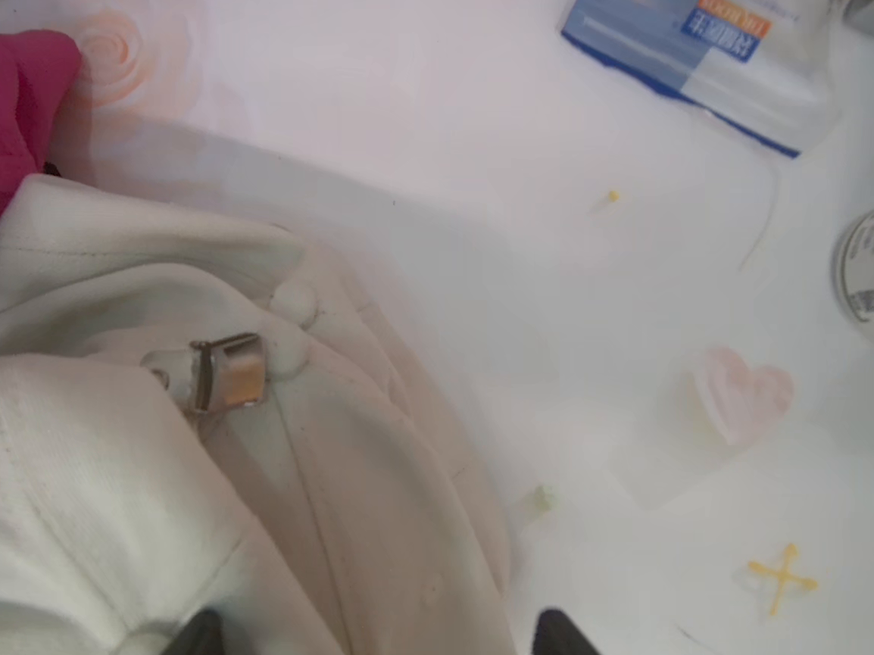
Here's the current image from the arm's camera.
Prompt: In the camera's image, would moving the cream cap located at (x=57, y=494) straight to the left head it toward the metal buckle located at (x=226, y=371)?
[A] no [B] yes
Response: A

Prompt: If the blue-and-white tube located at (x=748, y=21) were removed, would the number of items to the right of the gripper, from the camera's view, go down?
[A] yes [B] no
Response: A

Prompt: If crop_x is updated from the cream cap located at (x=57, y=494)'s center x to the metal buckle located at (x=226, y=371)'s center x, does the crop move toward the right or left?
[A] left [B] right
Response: B

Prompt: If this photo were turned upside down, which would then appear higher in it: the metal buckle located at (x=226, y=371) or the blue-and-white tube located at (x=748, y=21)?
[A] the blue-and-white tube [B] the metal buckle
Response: B

